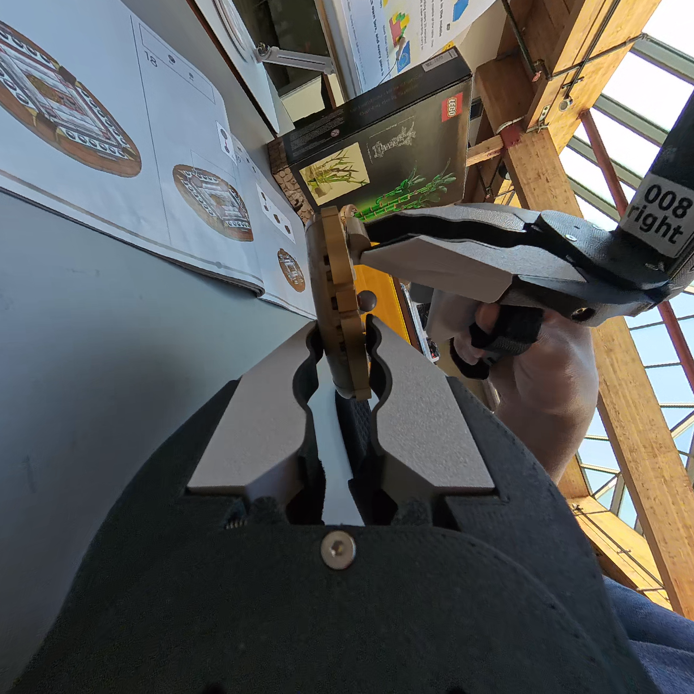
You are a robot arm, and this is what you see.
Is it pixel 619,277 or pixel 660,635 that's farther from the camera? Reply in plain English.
When pixel 619,277 and pixel 660,635 are compared by camera distance, the farther is pixel 660,635.
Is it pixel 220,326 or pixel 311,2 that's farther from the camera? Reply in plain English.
When pixel 220,326 and pixel 311,2 are compared by camera distance, the farther is pixel 311,2.
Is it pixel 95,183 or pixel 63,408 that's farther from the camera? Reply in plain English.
When pixel 95,183 and pixel 63,408 are compared by camera distance, the farther is pixel 95,183.
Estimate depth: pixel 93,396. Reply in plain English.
By my estimate, pixel 93,396 is 110 mm from the camera.
